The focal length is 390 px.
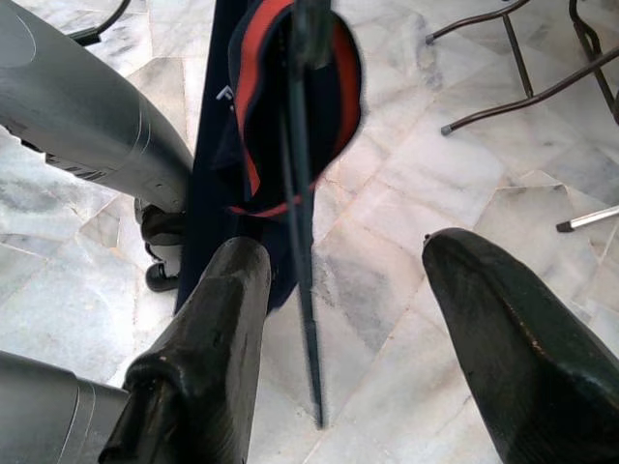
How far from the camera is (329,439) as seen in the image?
0.73m

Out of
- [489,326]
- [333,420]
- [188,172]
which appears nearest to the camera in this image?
[489,326]

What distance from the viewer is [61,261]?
0.86 metres

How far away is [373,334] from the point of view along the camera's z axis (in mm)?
833

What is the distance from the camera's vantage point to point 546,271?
95.2cm

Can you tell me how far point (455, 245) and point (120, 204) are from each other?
3.190 feet

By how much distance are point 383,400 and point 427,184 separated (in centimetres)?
55.4

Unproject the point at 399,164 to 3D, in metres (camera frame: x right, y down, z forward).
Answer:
(0.242, -0.171, 1.052)

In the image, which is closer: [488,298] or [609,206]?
[488,298]

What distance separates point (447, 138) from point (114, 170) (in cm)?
96.8

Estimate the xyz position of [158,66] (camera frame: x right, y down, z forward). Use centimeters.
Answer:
(-44.2, -47.1, 112.6)

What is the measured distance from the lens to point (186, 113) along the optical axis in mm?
1059

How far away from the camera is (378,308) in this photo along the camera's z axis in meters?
0.86

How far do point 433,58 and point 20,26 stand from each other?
123.4cm

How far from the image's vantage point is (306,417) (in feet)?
2.45

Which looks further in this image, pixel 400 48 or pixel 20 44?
pixel 400 48

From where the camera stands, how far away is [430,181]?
103.7cm
